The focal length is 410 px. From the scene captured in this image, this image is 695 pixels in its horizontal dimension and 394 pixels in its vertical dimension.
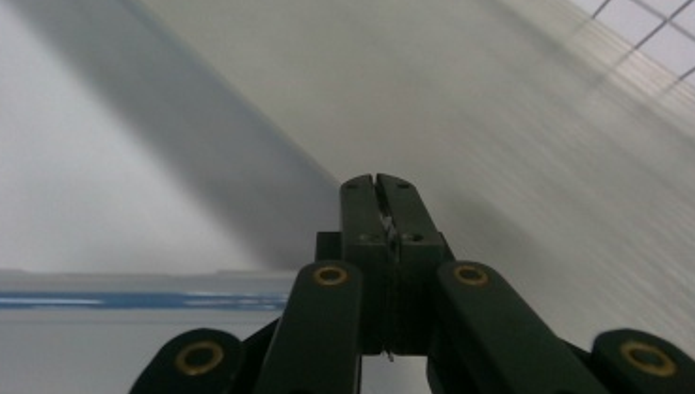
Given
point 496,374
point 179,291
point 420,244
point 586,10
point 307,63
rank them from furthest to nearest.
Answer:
1. point 586,10
2. point 307,63
3. point 179,291
4. point 420,244
5. point 496,374

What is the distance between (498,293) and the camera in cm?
7.0

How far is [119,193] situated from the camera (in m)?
0.178

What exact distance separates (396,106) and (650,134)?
0.118 metres

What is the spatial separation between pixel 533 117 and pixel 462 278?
13.7 centimetres

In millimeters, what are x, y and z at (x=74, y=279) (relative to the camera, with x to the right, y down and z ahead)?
(-111, 34, 163)

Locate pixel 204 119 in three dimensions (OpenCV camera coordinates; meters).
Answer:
(-0.068, -0.037, 0.190)

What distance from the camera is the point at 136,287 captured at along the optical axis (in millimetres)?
161

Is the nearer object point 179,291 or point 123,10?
point 179,291

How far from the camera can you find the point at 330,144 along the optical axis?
0.573 feet

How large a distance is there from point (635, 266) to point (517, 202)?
2.08 inches

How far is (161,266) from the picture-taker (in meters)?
0.169

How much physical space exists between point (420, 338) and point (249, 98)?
0.134 metres

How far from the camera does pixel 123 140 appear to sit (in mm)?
185

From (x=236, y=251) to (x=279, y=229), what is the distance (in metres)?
0.020

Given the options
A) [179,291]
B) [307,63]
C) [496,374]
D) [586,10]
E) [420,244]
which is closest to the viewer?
[496,374]

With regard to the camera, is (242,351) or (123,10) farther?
(123,10)

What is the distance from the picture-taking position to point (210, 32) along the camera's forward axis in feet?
0.617

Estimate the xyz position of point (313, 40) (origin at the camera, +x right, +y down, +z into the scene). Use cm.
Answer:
(-1.6, -7.4, 19.0)

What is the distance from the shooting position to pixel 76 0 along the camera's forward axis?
20.6 centimetres

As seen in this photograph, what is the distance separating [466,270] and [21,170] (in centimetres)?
19.7

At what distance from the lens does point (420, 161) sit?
175 mm

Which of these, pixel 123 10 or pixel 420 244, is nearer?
pixel 420 244
